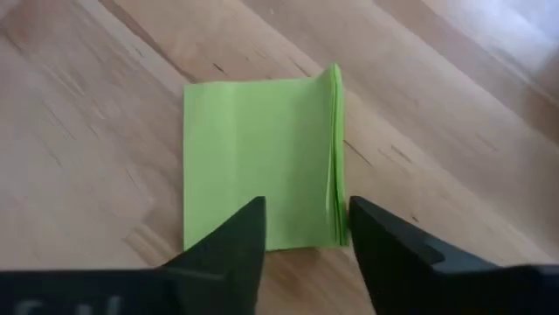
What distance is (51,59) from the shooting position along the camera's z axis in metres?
0.13

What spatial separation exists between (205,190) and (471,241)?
12.2cm

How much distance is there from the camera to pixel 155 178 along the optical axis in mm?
128

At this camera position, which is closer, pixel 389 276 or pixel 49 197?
pixel 389 276

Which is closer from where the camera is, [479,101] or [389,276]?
[389,276]

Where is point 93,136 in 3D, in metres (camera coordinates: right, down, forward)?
(-0.089, -0.010, 0.129)

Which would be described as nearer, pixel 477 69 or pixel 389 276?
pixel 389 276

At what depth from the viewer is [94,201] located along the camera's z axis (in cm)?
12.5

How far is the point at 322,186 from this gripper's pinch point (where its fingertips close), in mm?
17

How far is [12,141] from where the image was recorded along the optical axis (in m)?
0.13

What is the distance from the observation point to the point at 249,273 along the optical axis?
0.07 m

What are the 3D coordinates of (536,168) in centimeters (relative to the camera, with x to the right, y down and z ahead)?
(11.9, 0.5, 13.3)

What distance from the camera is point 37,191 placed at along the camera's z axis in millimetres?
125

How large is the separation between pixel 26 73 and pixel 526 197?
24.2 centimetres

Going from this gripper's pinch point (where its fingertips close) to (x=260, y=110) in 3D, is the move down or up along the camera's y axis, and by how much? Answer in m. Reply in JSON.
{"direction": "up", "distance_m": 0.039}

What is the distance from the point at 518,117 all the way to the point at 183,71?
0.16 m

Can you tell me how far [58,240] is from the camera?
12.3 cm

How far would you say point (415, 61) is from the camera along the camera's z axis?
0.14 metres

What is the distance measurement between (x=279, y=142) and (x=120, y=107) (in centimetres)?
7.7

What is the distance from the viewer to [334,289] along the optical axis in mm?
123

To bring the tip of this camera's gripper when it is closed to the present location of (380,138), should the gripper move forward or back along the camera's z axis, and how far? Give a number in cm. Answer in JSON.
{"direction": "forward", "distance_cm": 2.4}

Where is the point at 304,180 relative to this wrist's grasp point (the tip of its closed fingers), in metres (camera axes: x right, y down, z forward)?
(-0.003, -0.008, 0.014)

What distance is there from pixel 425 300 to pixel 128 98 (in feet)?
0.46

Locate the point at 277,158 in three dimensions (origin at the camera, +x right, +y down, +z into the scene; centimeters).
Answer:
(-0.4, 0.1, 12.5)

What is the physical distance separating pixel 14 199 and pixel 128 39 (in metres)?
0.09
